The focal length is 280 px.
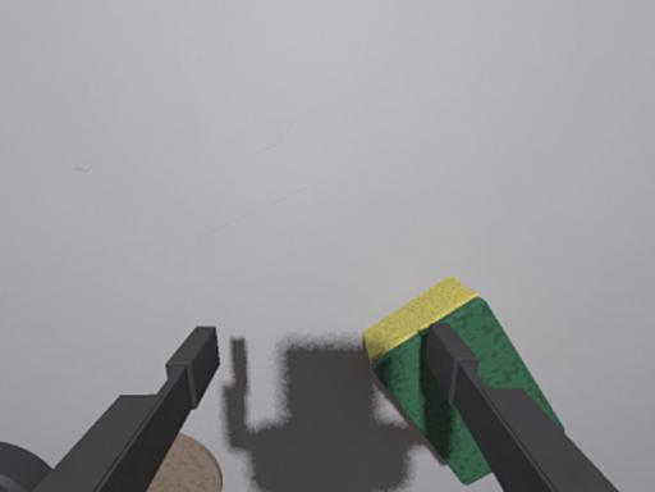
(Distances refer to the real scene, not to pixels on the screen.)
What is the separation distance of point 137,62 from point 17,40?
0.06m

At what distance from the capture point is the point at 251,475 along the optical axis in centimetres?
21.3

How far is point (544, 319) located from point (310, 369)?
16.1 cm

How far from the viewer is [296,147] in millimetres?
156

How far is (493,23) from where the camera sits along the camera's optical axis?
0.14 metres

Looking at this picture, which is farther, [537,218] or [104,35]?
[537,218]

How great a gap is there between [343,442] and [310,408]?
1.57 inches

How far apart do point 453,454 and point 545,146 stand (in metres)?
0.19

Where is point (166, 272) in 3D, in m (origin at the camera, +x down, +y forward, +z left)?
(0.016, 0.172, 0.098)

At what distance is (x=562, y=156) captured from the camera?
0.16 meters

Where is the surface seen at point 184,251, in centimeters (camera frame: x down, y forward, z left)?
(0.3, 16.9, 8.6)

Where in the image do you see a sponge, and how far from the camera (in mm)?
[420, 388], 154 mm

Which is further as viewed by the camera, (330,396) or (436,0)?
(330,396)

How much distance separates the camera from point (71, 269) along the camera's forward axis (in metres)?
0.17

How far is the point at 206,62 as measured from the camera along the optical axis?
0.474 feet

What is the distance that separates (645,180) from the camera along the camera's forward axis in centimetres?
16.6

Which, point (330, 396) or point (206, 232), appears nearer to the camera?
point (206, 232)

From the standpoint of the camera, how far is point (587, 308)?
18.6 centimetres
